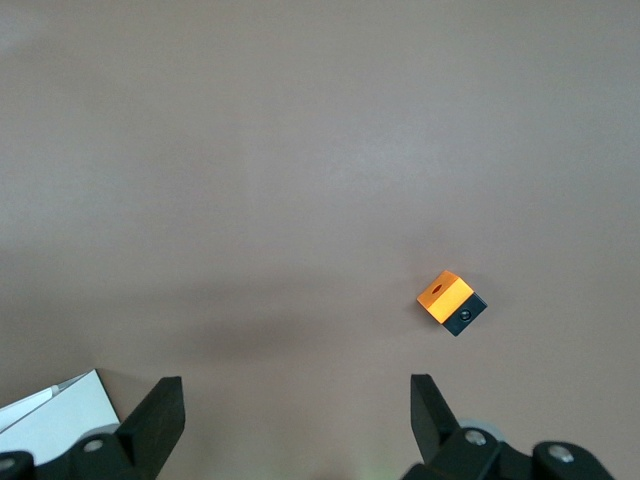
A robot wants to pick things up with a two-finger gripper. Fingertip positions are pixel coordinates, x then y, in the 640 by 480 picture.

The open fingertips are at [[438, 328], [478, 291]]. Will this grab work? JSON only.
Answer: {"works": true}

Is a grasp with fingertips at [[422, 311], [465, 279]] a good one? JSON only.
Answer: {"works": true}

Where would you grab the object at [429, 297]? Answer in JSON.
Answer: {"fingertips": [[432, 323], [472, 283]]}

